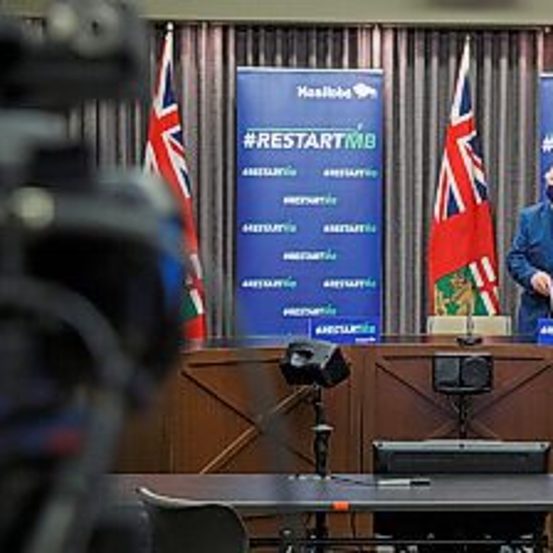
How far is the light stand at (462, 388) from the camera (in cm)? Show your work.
Endpoints: (462, 353), (462, 438)
Real size: about 27.1 cm
Size in pixels = 438 - 353 = 85 px
Focal length: about 1700 px
Depth = focal length * real size / size in pixels = 1700 * 27.1 / 85 = 542.0 cm
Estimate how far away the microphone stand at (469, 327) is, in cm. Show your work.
Endpoints: (469, 312), (469, 347)
Real size: about 11.4 cm
Size in pixels = 347 - 312 = 35 px
Depth = focal length * real size / size in pixels = 1700 * 11.4 / 35 = 553.7 cm
